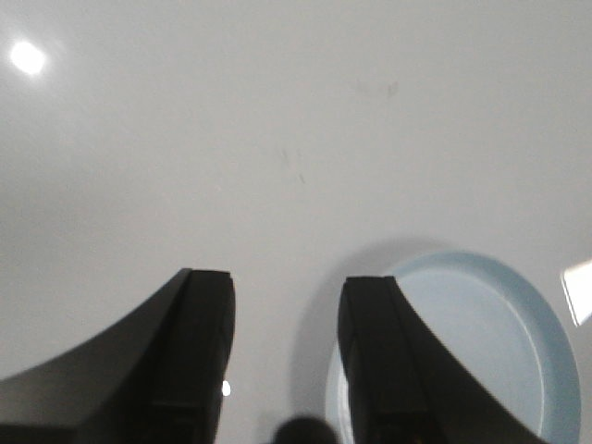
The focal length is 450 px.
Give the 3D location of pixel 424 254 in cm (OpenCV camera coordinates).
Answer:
(8.7, 3.6, 31.0)

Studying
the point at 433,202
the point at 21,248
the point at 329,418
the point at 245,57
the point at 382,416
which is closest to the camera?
the point at 382,416

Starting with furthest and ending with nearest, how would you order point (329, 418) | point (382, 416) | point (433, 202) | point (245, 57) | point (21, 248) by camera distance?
1. point (433, 202)
2. point (245, 57)
3. point (329, 418)
4. point (21, 248)
5. point (382, 416)

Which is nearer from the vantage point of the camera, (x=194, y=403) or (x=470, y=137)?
(x=194, y=403)

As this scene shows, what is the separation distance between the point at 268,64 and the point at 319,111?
45mm

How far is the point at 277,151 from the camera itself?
0.962ft

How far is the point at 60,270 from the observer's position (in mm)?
250

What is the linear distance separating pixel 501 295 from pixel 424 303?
6.2 centimetres

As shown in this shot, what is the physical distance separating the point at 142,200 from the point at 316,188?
0.354 ft

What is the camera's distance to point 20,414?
5.9 cm

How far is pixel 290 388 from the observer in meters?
0.27

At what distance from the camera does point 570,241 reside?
34.8 centimetres

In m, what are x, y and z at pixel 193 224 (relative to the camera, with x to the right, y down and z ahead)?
(-0.062, 0.014, 0.272)

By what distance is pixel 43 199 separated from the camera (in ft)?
0.83

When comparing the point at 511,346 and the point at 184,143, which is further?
the point at 511,346

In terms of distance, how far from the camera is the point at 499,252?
329 millimetres

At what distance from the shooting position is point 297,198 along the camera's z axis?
0.959ft

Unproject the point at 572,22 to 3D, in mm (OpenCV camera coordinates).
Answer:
(228, -148, 378)

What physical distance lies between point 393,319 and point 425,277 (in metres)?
0.23

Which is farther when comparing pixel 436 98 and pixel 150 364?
pixel 436 98

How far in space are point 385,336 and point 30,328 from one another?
22.4 cm

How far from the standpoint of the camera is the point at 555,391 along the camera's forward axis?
0.33 meters

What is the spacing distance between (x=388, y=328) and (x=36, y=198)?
0.23 meters
